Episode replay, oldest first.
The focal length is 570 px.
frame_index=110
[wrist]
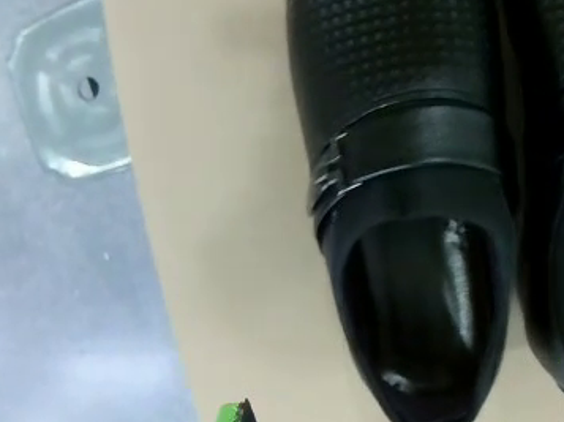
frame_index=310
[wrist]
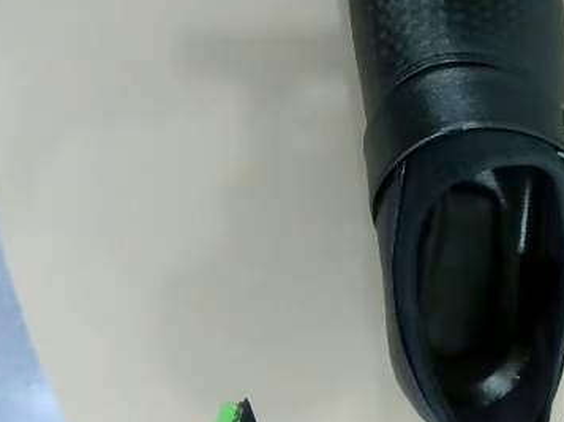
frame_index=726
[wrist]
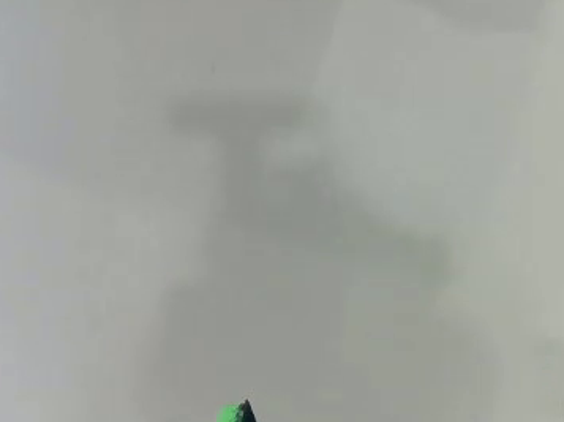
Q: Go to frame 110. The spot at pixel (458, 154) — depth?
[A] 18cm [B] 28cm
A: A
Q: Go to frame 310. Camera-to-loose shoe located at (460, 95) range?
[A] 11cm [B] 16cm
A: B
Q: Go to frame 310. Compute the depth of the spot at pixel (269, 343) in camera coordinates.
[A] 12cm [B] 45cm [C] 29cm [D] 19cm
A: C
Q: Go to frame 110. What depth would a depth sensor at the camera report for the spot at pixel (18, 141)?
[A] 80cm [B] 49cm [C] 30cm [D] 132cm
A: D
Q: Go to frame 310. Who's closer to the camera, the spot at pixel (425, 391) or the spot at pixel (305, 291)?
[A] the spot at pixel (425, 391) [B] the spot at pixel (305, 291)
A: A
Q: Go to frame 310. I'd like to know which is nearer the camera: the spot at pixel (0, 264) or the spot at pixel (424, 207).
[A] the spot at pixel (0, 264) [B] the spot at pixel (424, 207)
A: B
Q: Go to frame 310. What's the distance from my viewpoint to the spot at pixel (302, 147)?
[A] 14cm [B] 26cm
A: B
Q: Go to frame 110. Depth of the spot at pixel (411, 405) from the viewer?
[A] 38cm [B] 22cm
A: B
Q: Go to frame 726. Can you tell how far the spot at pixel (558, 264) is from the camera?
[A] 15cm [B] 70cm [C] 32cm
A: C
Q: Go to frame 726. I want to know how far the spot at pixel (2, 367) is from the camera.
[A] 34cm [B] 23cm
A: A
